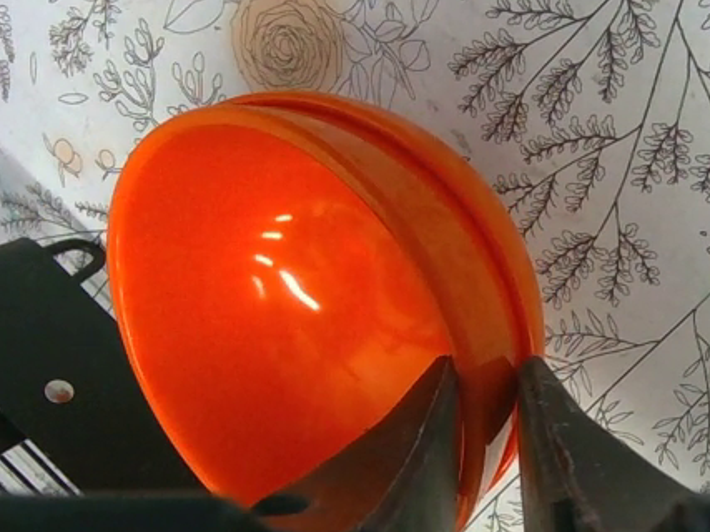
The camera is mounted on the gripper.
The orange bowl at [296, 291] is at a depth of 20.9 cm.
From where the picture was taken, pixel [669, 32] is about 16.2 cm away.
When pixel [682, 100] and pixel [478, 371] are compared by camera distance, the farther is pixel [682, 100].
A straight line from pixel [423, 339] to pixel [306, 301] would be 3.7 cm long.
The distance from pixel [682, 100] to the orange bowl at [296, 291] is 11.5 cm.
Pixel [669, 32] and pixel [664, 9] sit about 0.5 cm from each other.
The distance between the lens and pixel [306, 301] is 20.9 cm.
